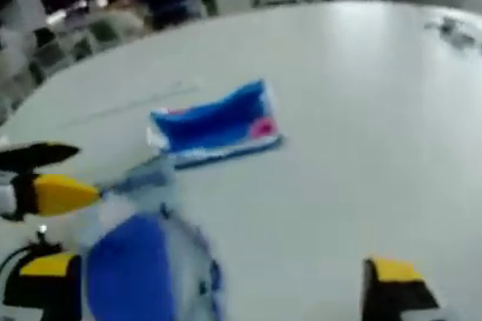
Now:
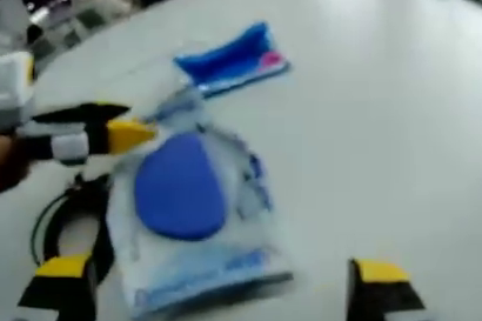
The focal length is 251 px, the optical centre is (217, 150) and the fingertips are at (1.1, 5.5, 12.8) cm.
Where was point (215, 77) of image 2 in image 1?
[196, 143]
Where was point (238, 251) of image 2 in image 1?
out of view
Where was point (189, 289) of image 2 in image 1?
out of view
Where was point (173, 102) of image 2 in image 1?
[143, 170]
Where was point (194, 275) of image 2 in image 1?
out of view
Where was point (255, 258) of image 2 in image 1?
out of view
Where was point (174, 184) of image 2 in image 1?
[125, 276]
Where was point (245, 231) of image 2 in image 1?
out of view
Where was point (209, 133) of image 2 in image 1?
[173, 221]
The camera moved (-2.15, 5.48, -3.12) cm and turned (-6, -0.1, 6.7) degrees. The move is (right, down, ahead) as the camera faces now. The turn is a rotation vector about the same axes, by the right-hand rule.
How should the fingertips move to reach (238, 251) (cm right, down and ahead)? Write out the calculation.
Match in image 1: out of view, so can't triangulate
Estimated depth: about 14.4 cm
Right of the camera: about 1.3 cm
Down from the camera: about 6.2 cm
Offset = (right, down, depth) - fingertips = (1.3, 6.2, 14.4) - (1.1, 5.5, 12.8) = (0.2, 0.7, 1.6) cm
Between the fingers? no
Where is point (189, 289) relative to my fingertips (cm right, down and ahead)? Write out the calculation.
Match in image 1: out of view, so can't triangulate
Estimated depth: about 12.3 cm
Right of the camera: about -1.5 cm
Down from the camera: about 7.7 cm
Offset = (right, down, depth) - fingertips = (-1.5, 7.7, 12.3) - (1.1, 5.5, 12.8) = (-2.6, 2.2, -0.5) cm
Between the fingers? no
